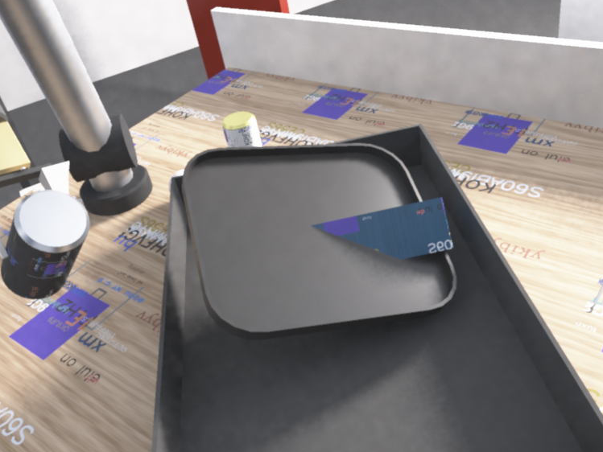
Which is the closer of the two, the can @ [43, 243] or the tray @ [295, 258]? the can
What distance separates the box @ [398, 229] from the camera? 30.2 in
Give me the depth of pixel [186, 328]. 32.1 in
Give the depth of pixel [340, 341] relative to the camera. 29.6 in
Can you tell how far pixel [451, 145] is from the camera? 41.7 in
